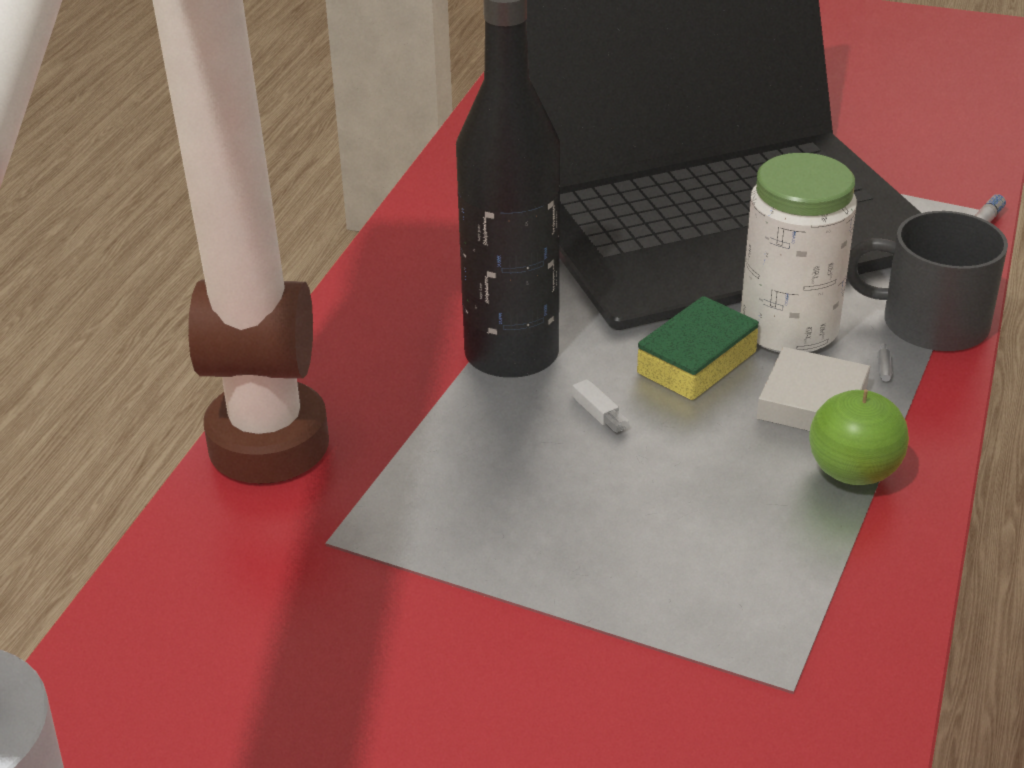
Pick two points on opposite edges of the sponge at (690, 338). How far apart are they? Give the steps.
True span ≈ 6.2 cm
Endpoints: (674, 317), (720, 377)
Span in pixels = √((720 − 674)² + (377 − 317)²) = 76 px
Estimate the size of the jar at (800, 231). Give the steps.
True span ≈ 15.1 cm
Endpoints: (790, 347), (808, 153)
Span in pixels = √((808 − 790)² + (347 − 153)²) = 195 px
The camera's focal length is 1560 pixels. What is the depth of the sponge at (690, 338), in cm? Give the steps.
Depth = focal length × true span ÷ span in pixels = 1560 × 6.2 ÷ 76 = 127.3 cm
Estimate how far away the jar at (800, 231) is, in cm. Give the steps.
Depth = focal length × true span ÷ span in pixels = 1560 × 15.1 ÷ 195 = 120.8 cm
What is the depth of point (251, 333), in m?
1.06
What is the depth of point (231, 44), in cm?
93.0
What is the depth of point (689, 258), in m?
1.33
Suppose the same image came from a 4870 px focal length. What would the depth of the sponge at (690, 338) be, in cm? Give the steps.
Depth = focal length × true span ÷ span in pixels = 4870 × 6.2 ÷ 76 = 397.3 cm
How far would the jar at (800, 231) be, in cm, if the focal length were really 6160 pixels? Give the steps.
Depth = focal length × true span ÷ span in pixels = 6160 × 15.1 ÷ 195 = 477.0 cm
